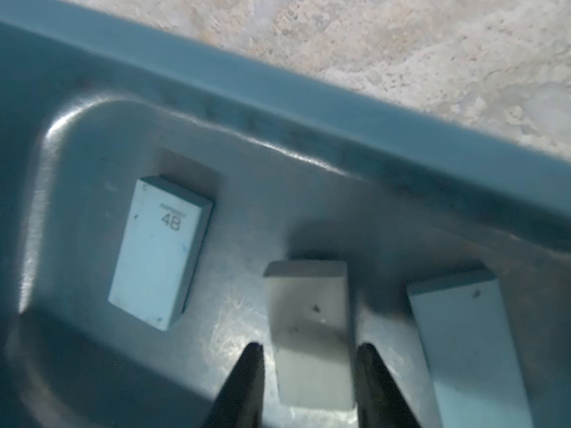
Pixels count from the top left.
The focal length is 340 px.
1. Taking x as the pixel column, increasing rightward, which object would argmin over x return: the pale blue eraser near (158, 253) or the plain pale eraser near (472, 358)?
The pale blue eraser.
2. Which way, right or left, is the correct direction to pan the camera to centre the plain pale eraser near (472, 358)?
Right.
3. If each half of the frame held a separate inventory, which half's inventory, right or left, would be missing the pale blue eraser near (158, 253)?
Right.
